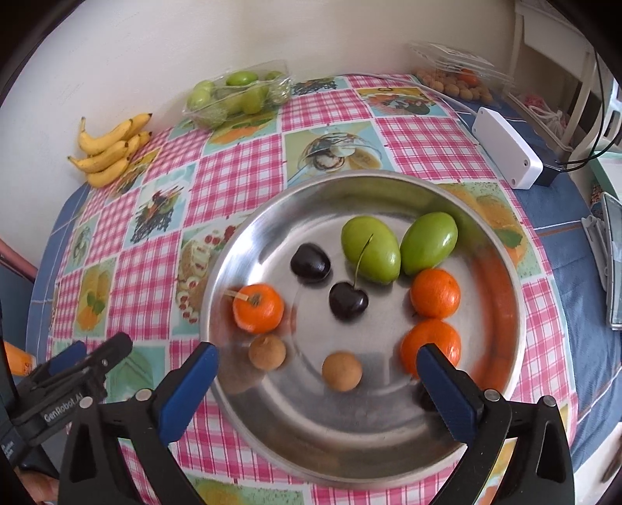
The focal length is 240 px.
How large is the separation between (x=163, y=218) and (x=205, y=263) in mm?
114

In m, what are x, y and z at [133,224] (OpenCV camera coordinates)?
(-0.267, -0.072, 0.271)

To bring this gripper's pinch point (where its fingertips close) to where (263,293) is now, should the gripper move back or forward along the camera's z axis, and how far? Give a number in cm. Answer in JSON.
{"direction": "forward", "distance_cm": 3.5}

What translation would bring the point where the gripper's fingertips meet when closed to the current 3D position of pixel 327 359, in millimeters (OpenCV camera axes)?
(7, 20, 20)

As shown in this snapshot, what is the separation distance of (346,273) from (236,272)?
0.288 ft

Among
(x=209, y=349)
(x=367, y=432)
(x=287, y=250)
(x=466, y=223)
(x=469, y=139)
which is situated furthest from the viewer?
(x=469, y=139)

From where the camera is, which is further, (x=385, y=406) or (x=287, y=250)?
(x=287, y=250)

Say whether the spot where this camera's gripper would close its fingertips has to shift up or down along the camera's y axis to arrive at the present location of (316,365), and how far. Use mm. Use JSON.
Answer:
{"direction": "down", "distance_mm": 30}

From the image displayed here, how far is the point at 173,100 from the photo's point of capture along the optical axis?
1.118 ft

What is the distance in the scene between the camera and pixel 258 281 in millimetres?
195

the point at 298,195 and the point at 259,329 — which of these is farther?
the point at 298,195

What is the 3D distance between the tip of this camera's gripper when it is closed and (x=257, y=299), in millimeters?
54

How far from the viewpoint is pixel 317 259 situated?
17.7 cm

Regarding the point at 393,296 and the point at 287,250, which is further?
the point at 287,250

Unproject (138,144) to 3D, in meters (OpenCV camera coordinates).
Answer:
(-0.390, -0.285, 0.359)

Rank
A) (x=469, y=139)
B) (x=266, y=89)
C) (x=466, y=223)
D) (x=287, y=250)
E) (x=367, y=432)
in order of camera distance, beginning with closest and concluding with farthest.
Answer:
1. (x=367, y=432)
2. (x=466, y=223)
3. (x=287, y=250)
4. (x=469, y=139)
5. (x=266, y=89)

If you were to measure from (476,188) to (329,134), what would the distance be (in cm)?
18.5

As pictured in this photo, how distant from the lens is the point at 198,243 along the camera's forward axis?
0.228m

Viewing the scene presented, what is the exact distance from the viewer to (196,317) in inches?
7.72

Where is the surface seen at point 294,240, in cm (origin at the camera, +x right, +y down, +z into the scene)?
(-1.8, -2.9, 20.5)

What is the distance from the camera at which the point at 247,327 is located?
162 millimetres

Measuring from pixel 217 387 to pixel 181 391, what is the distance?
0.258ft

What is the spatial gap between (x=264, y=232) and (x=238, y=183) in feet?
0.345

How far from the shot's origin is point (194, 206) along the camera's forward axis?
10.04 inches

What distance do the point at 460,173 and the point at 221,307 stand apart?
10.72 inches

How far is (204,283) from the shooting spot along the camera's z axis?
0.210m

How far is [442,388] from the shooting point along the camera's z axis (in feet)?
0.248
